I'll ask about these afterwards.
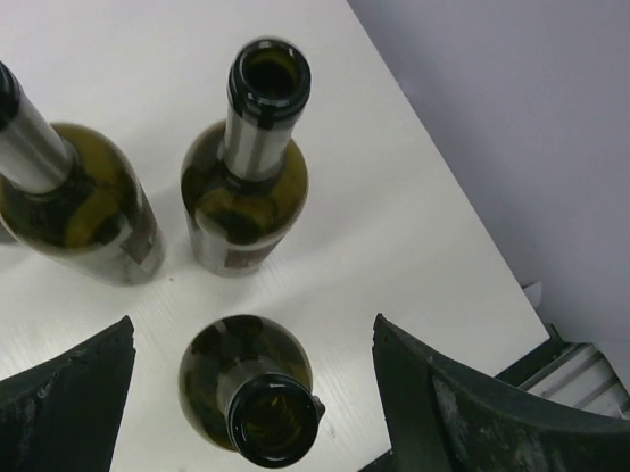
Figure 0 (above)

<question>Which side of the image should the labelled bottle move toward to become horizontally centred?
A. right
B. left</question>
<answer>A.</answer>
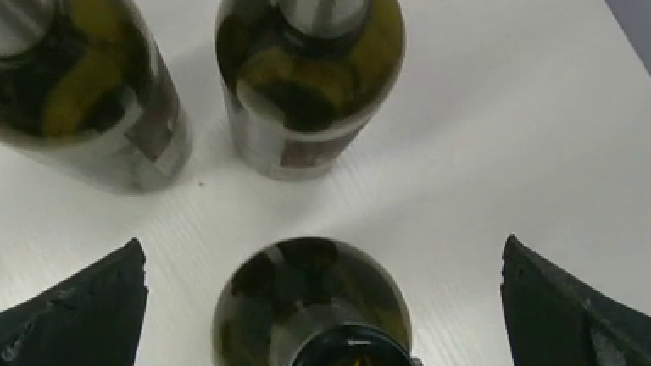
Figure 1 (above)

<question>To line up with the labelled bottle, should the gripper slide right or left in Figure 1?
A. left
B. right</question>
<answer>A.</answer>
